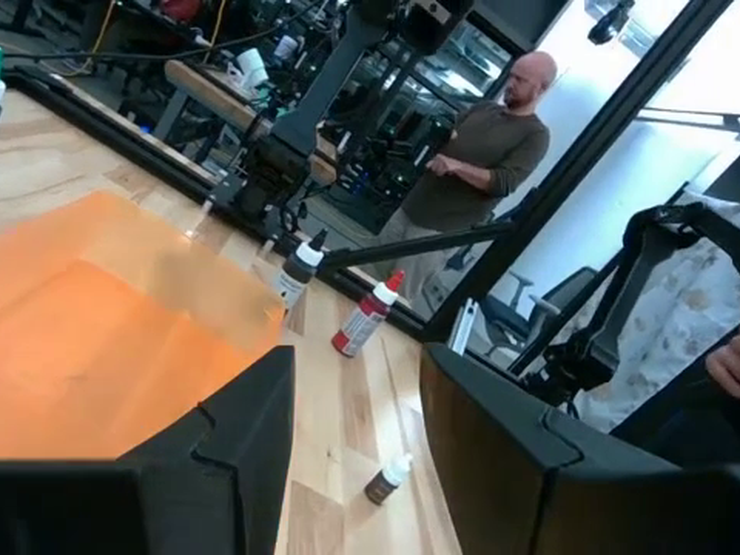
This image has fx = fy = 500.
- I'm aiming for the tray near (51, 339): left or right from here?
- left
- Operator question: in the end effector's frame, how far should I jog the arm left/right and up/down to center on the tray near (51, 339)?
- left by 8 inches; down by 4 inches
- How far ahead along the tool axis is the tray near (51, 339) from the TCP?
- 9 inches
